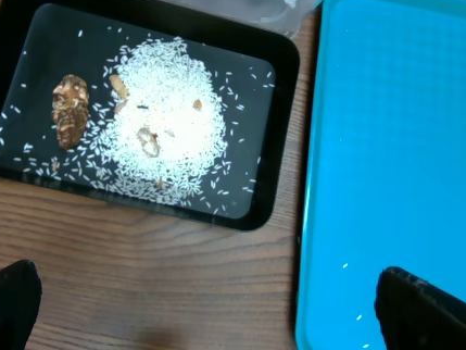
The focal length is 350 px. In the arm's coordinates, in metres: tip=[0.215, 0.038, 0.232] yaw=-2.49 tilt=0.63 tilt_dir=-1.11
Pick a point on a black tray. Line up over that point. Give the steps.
Black tray: at (54, 5)
Going straight down, the gripper lands at: (173, 233)
Offset right in the picture ≈ -0.121 m
Offset up in the picture ≈ 0.217 m
Picture right, in the arm's axes = (cos(yaw), sin(yaw)) = (cos(-2.49), sin(-2.49)) = (-0.795, -0.606)
Picture up, in the arm's axes = (-sin(yaw), cos(yaw)) = (0.606, -0.795)
Move = offset right * picture right + offset up * picture up = -0.121 * (-0.795, -0.606) + 0.217 * (0.606, -0.795) = (0.228, -0.099) m
New position = tip + move = (0.215, 0.038) + (0.228, -0.099) = (0.443, -0.061) m
Length of the move = sqrt(0.228^2 + (-0.099)^2) = 0.249 m
Already lined up (within 0.02 m)? 0.249 >= 0.02, so no
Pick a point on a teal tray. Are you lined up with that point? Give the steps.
Teal tray: at (437, 63)
Going straight down, the gripper lands at: (173, 233)
Offset right in the picture ≈ 0.292 m
Offset up in the picture ≈ 0.188 m
Picture right, in the arm's axes = (cos(yaw), sin(yaw)) = (cos(-2.49), sin(-2.49)) = (-0.795, -0.606)
Picture up, in the arm's axes = (-sin(yaw), cos(yaw)) = (0.606, -0.795)
Move = offset right * picture right + offset up * picture up = 0.292 * (-0.795, -0.606) + 0.188 * (0.606, -0.795) = (-0.118, -0.326) m
New position = tip + move = (0.215, 0.038) + (-0.118, -0.326) = (0.097, -0.288) m
Length of the move = sqrt((-0.118)^2 + (-0.326)^2) = 0.347 m
Lined up (within 0.02 m)? 0.347 >= 0.02, so no
